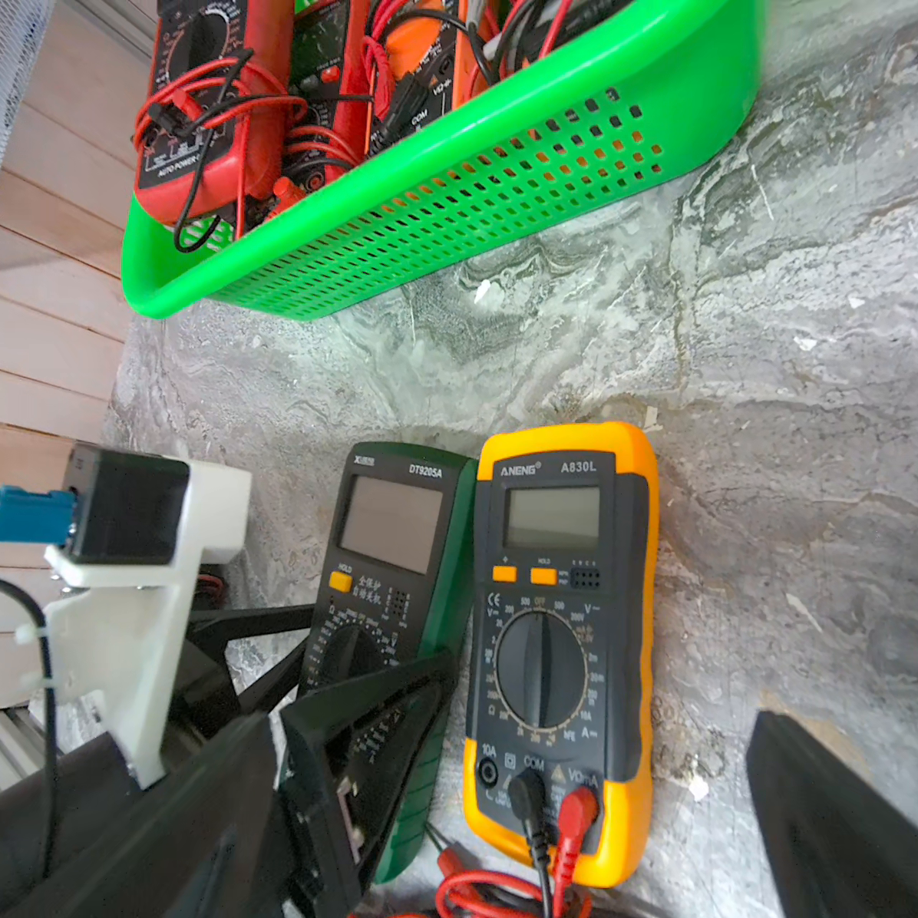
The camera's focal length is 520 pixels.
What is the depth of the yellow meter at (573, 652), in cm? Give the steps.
Actual span ≈ 6.6 cm
Edges: (472, 650), (650, 655)
Apparent span = √((650 − 472)² + (655 − 650)²) = 178 px
Distance from the camera = focal length × actual span ÷ apparent span = 520 × 6.6 ÷ 178 = 19.3 cm
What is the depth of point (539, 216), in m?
0.240
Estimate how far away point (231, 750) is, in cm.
8.2
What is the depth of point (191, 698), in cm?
17.3
